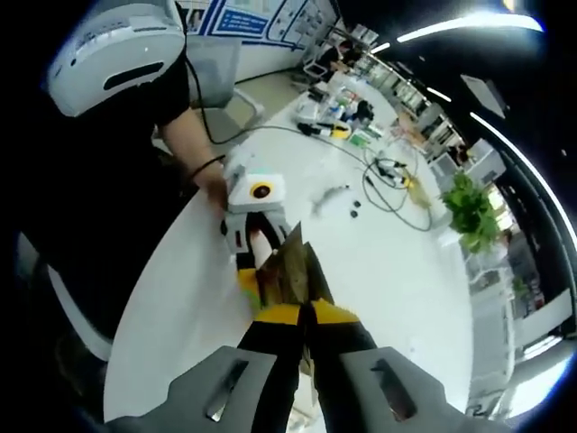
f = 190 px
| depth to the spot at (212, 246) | 12in |
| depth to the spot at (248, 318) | 10in |
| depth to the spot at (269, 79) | 122in |
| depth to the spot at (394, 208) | 25in |
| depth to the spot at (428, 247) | 25in |
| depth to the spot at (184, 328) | 8in |
